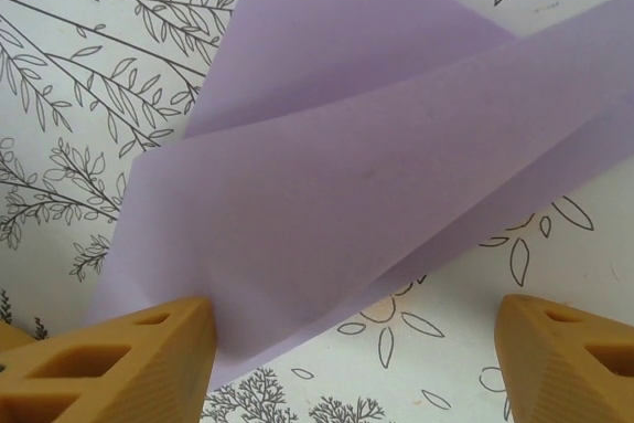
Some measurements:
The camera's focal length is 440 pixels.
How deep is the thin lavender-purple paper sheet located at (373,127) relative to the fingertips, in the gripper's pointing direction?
0.010 metres

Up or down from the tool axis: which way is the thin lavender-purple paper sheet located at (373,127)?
up

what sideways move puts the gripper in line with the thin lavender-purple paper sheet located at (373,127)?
right: 0.003 metres

